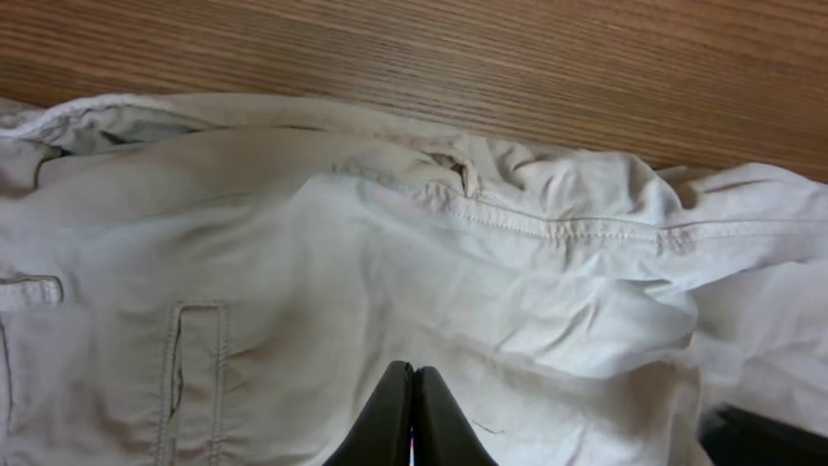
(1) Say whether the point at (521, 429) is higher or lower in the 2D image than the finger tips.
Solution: lower
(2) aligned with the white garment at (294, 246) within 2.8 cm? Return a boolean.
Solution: false
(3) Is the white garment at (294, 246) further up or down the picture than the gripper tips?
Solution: up
